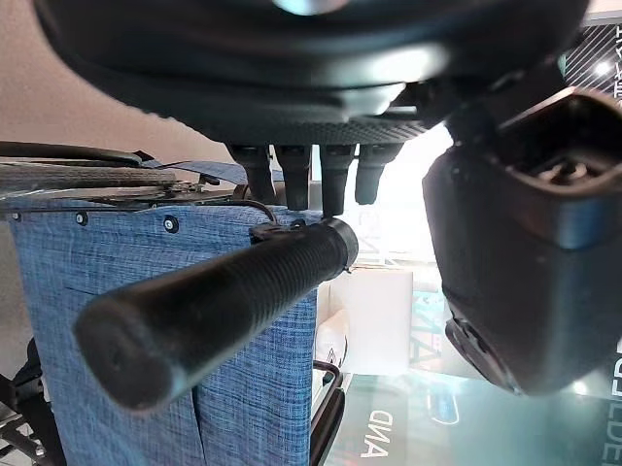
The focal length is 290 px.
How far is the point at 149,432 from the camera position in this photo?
0.276m

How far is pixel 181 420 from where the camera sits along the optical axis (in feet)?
0.830

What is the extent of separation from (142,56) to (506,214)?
0.219 ft

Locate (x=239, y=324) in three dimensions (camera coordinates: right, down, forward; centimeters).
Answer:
(-1.9, 1.9, 6.8)

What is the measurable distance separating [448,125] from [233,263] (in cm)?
6.0

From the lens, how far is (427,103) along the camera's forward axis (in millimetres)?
61

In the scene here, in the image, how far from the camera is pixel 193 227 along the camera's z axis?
24.4cm

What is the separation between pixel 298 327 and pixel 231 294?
0.147 m

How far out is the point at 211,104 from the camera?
57 mm

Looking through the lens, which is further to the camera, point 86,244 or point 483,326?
point 86,244

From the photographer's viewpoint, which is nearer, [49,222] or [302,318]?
[302,318]

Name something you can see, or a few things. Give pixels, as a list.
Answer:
- grip [214,306]

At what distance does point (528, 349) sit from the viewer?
0.202 ft

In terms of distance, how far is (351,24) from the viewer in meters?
0.043

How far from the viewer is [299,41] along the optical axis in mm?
45

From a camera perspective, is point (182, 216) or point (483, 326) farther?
point (182, 216)

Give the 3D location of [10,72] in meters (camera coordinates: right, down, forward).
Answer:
(-0.569, -0.308, 0.519)

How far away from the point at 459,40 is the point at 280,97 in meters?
0.031
